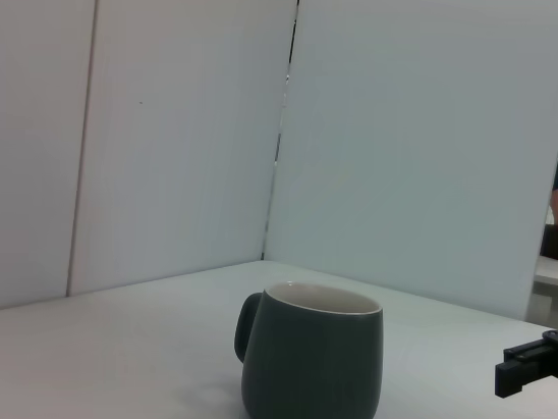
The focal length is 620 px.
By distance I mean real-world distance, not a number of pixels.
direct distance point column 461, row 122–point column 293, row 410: 61.0 cm
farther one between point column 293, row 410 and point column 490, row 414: point column 490, row 414
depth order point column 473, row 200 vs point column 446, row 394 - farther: point column 473, row 200
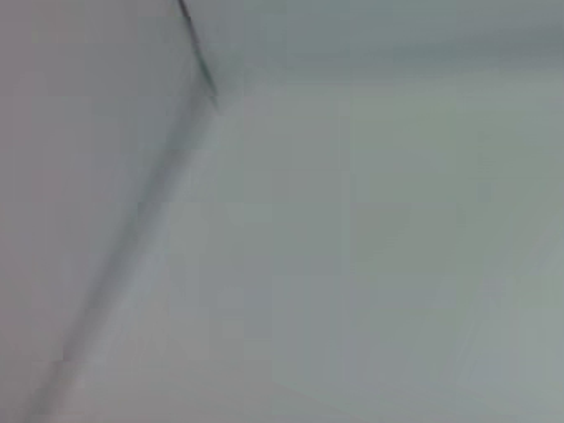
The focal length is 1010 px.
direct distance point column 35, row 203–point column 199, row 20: 28.9 cm
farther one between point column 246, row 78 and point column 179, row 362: point column 246, row 78
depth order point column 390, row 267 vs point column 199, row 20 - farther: point column 199, row 20
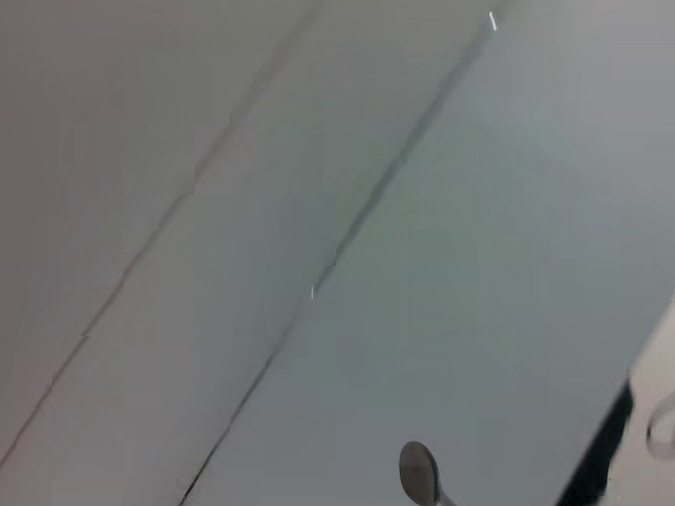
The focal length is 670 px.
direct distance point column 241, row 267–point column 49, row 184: 30.4 cm
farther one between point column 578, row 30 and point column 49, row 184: point column 578, row 30
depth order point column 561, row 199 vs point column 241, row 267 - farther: point column 561, row 199
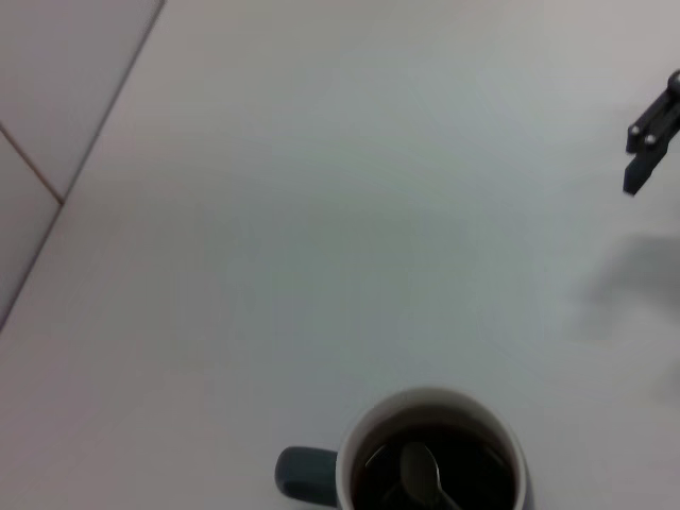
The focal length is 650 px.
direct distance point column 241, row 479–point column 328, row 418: 6.3 cm
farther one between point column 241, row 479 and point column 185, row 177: point column 185, row 177
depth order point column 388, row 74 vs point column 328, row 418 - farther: point column 388, row 74
